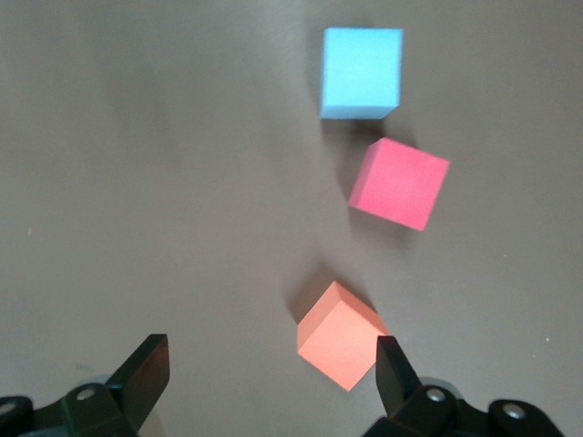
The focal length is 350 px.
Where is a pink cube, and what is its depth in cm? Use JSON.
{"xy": [399, 181], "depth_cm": 28.9}
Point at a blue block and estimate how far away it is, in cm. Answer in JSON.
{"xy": [361, 75], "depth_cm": 28.2}
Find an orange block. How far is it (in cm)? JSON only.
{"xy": [339, 331], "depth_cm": 30.3}
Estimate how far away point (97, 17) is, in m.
0.34
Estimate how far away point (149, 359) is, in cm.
13.1
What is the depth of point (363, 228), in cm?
35.4
